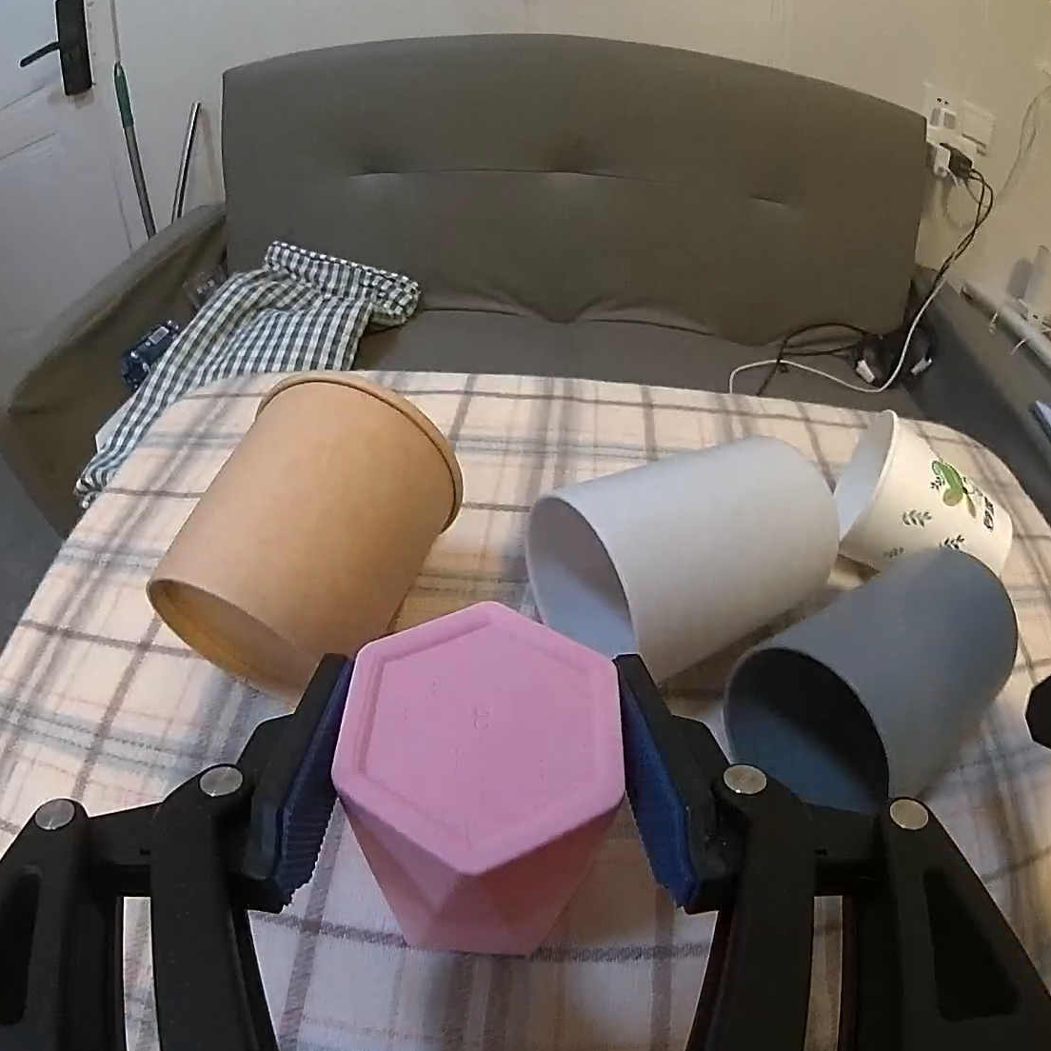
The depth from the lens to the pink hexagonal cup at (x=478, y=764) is 8.7 cm.
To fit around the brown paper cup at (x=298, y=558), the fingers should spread 7.2 cm.
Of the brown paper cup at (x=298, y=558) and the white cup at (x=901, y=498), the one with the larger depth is the white cup.
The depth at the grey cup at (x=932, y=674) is 12.2 cm.
